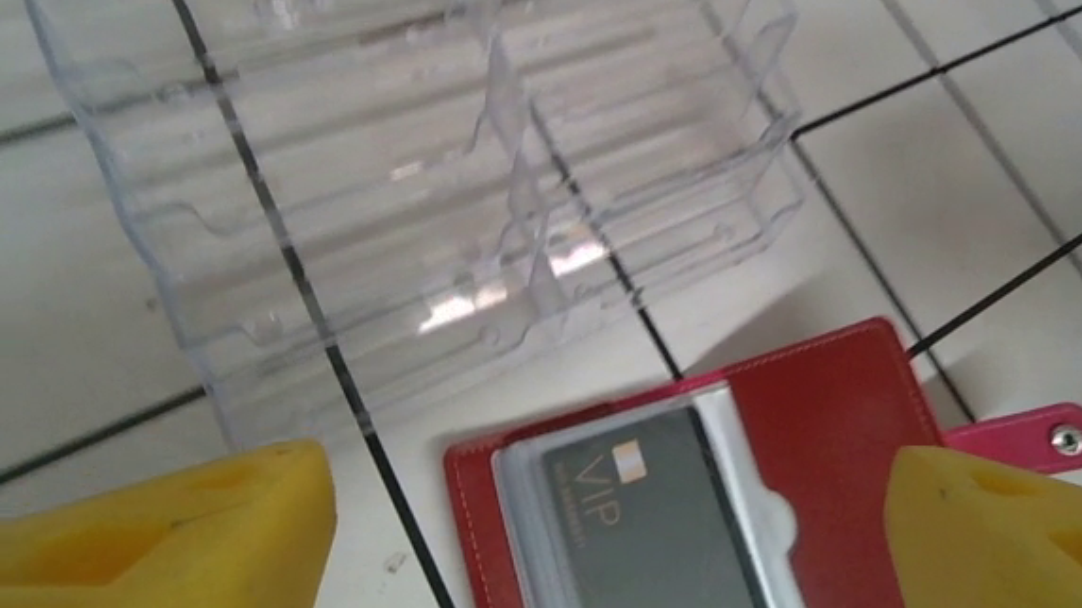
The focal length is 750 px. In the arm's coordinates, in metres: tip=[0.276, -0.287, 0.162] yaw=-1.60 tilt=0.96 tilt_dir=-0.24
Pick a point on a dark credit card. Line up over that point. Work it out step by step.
Dark credit card: pixel (661, 561)
Going straight down, the gripper lands at: (464, 537)
Offset right in the image: about 0.058 m
Offset up in the image: about -0.006 m
Image right, in the arm's axes = (cos(yaw), sin(yaw)) = (cos(-1.60), sin(-1.60)) = (-0.029, -1.000)
Image up, in the arm's axes = (-sin(yaw), cos(yaw)) = (1.000, -0.029)
Move = offset right * image right + offset up * image up = 0.058 * (-0.029, -1.000) + (-0.006) * (1.000, -0.029) = (-0.008, -0.058) m
Goal = tip + move = (0.276, -0.287) + (-0.008, -0.058) = (0.268, -0.345) m
Length of the move = sqrt((-0.008)^2 + (-0.058)^2) = 0.059 m
Lined up before moving (within 0.02 m)? 0.059 >= 0.02, so no
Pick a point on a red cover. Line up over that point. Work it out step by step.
Red cover: pixel (833, 403)
Going straight down, the gripper lands at: (464, 537)
Offset right in the image: about 0.115 m
Offset up in the image: about 0.042 m
Image right, in the arm's axes = (cos(yaw), sin(yaw)) = (cos(-1.60), sin(-1.60)) = (-0.029, -1.000)
Image up, in the arm's axes = (-sin(yaw), cos(yaw)) = (1.000, -0.029)
Move = offset right * image right + offset up * image up = 0.115 * (-0.029, -1.000) + 0.042 * (1.000, -0.029) = (0.039, -0.116) m
Goal = tip + move = (0.276, -0.287) + (0.039, -0.116) = (0.315, -0.403) m
Length of the move = sqrt(0.039^2 + (-0.116)^2) = 0.122 m
Lined up before moving (within 0.02 m)? 0.122 >= 0.02, so no
